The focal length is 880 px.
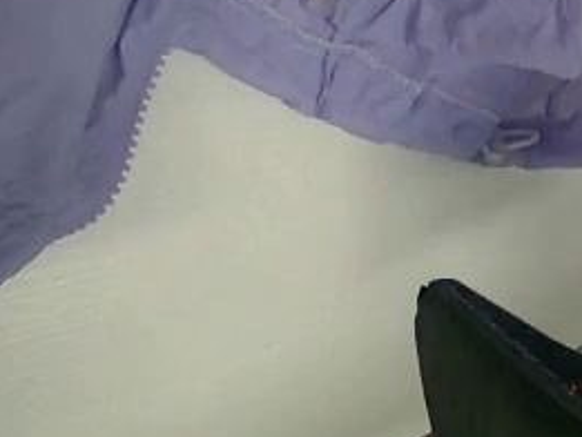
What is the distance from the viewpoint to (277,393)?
376mm

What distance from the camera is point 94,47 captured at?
20.5 centimetres

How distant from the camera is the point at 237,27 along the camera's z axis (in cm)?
26.3

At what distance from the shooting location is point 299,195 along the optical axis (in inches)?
12.97

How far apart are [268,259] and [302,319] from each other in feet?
0.146

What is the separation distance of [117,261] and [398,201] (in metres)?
0.149

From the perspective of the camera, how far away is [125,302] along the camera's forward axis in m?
0.284

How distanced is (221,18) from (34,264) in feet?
0.297

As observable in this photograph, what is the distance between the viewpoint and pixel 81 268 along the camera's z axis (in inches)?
10.40

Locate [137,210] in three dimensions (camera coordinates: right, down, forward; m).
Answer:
(-0.048, -0.003, 0.272)

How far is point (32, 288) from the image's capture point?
9.97 inches

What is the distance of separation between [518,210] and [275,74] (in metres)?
0.229

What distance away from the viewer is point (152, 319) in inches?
11.73

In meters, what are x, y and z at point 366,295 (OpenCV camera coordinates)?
(0.033, 0.034, 0.396)

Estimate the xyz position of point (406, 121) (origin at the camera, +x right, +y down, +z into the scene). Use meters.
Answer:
(0.045, -0.038, 0.350)

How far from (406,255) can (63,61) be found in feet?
0.781

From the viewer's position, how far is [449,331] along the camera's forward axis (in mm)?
130
